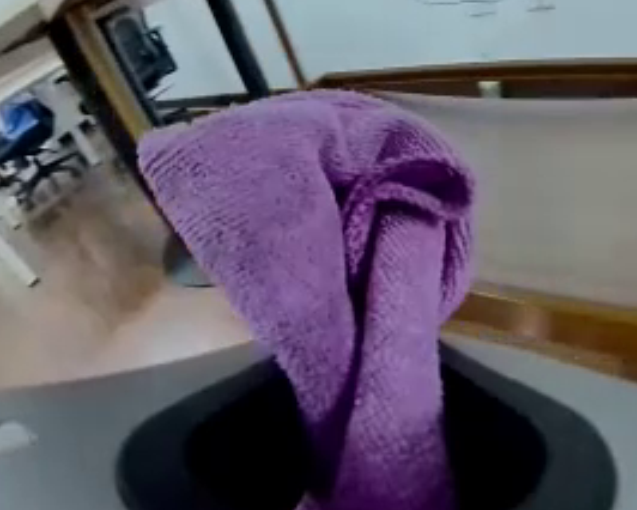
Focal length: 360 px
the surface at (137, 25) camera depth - 173.4 centimetres
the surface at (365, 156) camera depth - 9.3 centimetres
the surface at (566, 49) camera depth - 75.8 centimetres
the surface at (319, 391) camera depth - 9.0 centimetres
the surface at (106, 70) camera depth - 27.8 centimetres
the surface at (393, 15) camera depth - 104.0 centimetres
